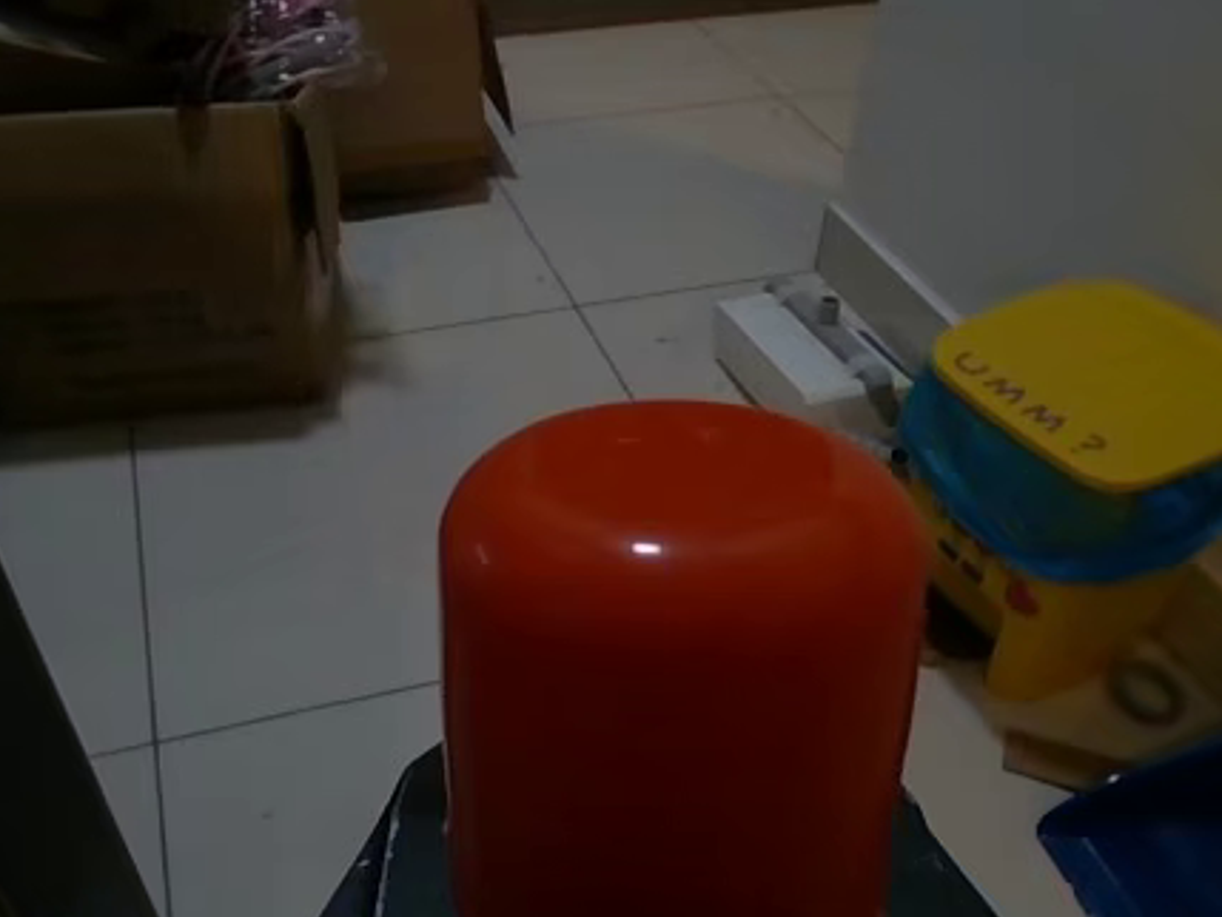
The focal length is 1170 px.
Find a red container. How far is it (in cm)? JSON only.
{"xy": [625, 670], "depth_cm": 5.8}
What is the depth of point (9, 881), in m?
0.438
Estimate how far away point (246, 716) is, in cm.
98.4
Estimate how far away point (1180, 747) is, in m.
0.964
